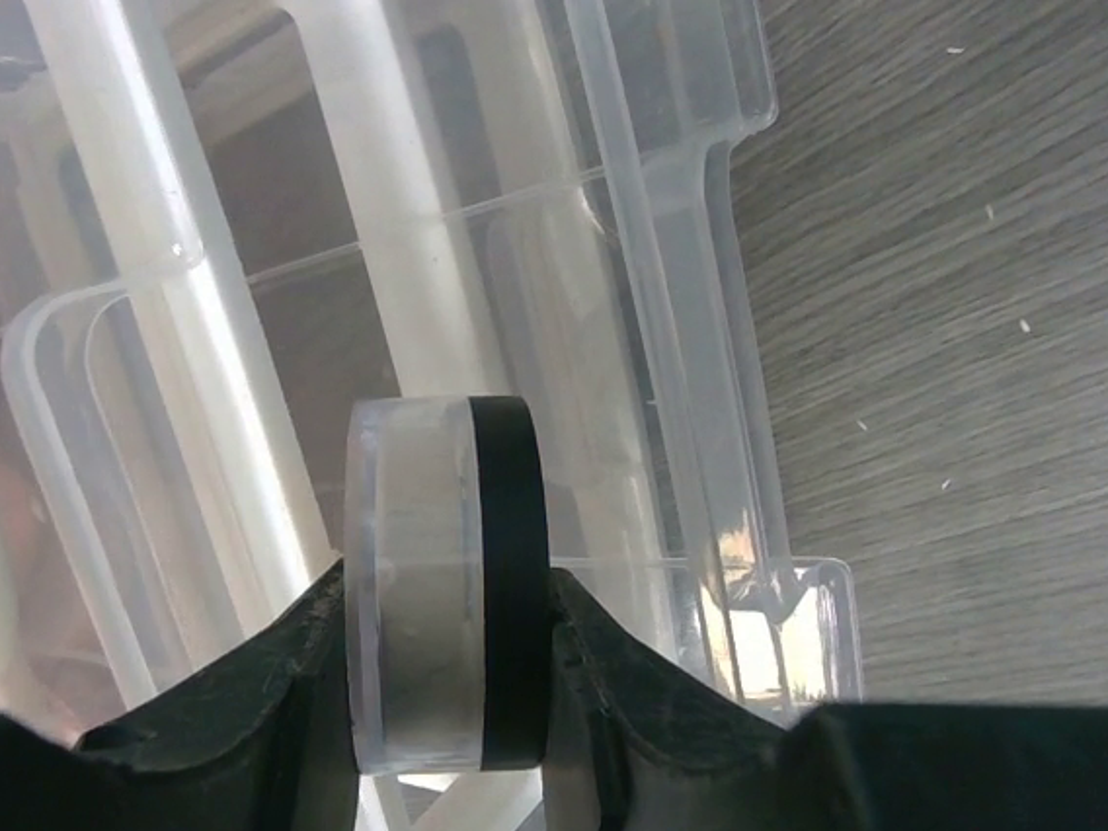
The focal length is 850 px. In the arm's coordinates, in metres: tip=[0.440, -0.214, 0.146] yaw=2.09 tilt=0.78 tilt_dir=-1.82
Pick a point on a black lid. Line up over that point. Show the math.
Black lid: pixel (514, 586)
Going straight down, the gripper lands at: (704, 412)
Offset right in the image ≈ 0.024 m (measured parallel to the ground, though from here the point appears left of the landing spot)
Offset up in the image ≈ 0.013 m (measured parallel to the ground, though from here the point appears below the landing spot)
Image right, in the arm's axes = (cos(yaw), sin(yaw)) = (cos(2.09), sin(2.09)) = (-0.496, 0.868)
Image up, in the arm's axes = (-sin(yaw), cos(yaw)) = (-0.868, -0.496)
Move = offset right × image right + offset up × image up = 0.024 × (-0.496, 0.868) + 0.013 × (-0.868, -0.496) = (-0.023, 0.014) m
New position = tip + move = (0.440, -0.214) + (-0.023, 0.014) = (0.417, -0.200) m
Length of the move = √((-0.023)² + 0.014²) = 0.027 m
Lined up already (within 0.02 m)? 0.027 ≥ 0.02, so no
